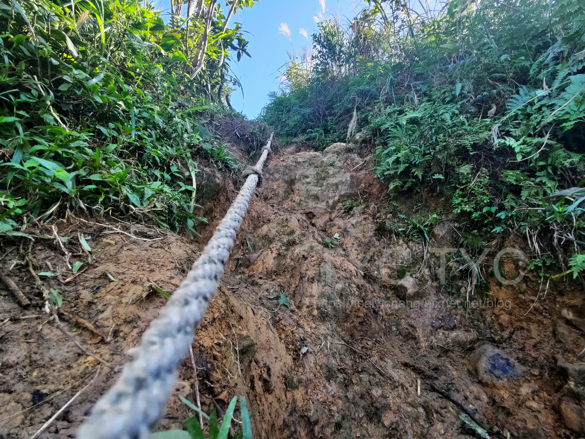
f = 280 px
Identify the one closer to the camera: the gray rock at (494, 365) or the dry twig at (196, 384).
the dry twig
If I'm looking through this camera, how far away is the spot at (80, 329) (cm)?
51.4 centimeters
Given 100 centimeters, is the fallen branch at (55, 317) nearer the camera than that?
yes
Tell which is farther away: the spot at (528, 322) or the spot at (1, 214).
the spot at (528, 322)
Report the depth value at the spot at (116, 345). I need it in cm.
49.7 centimeters
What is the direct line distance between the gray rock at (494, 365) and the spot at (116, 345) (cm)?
97.0 centimeters
